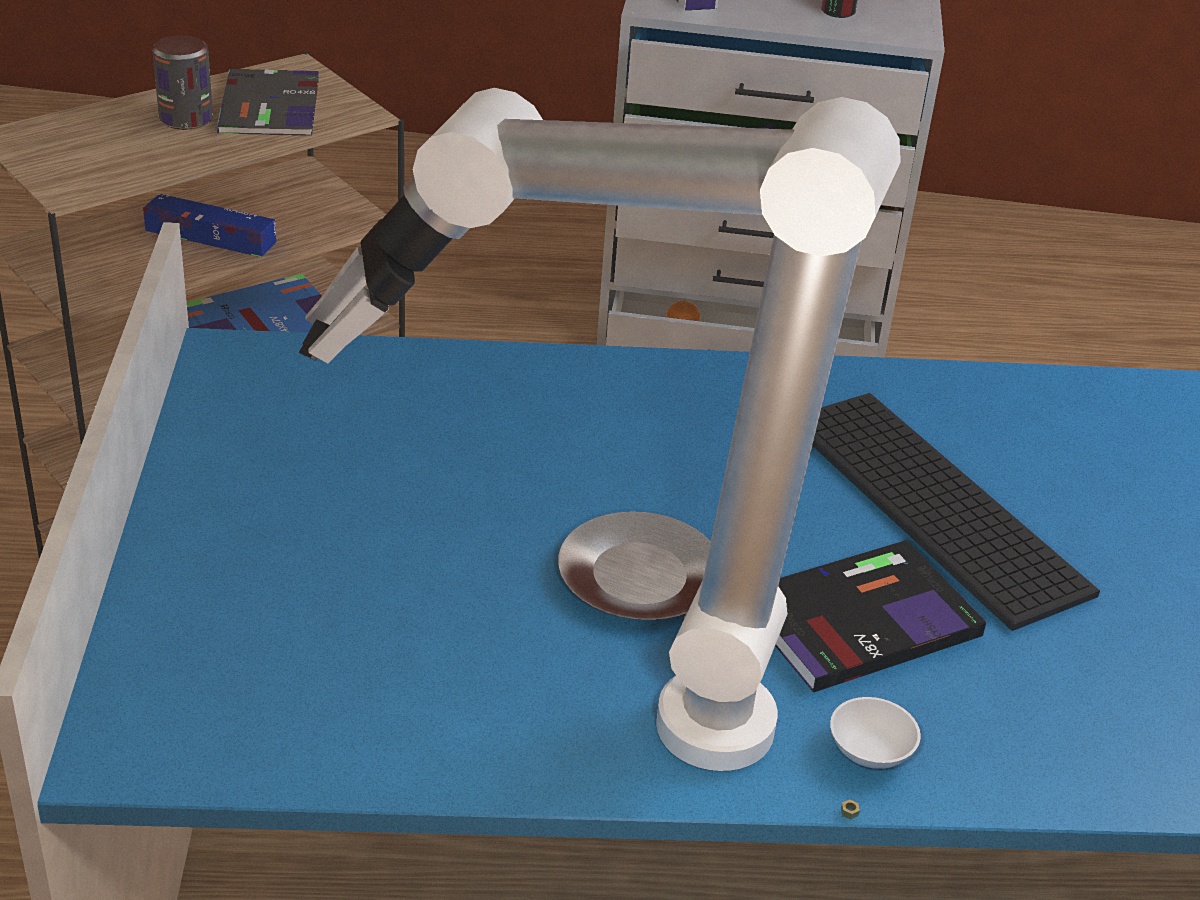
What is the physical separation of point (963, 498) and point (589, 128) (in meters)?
0.827

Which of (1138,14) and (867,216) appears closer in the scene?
(867,216)

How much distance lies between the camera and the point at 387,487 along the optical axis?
6.745 ft

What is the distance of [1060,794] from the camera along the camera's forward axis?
1.730 meters

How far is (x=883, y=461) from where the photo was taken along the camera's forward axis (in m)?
2.134

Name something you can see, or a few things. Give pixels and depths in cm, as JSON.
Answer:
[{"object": "bowl", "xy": [874, 732], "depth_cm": 177.7}, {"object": "plate", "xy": [635, 564], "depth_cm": 196.6}]

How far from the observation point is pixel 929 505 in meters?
2.073

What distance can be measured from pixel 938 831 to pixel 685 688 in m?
0.287

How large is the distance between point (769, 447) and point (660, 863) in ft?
3.819

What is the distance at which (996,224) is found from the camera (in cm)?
412.2

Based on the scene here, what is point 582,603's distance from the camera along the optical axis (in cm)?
191.3

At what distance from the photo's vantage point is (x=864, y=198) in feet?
4.357

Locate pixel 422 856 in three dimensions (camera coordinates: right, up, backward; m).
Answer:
(-0.256, -0.585, -2.484)

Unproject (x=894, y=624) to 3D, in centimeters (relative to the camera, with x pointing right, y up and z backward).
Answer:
(32.2, -19.1, -188.7)

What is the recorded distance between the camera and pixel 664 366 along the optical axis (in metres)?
2.302

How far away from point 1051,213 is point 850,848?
213.5 cm

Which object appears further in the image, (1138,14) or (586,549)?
(1138,14)
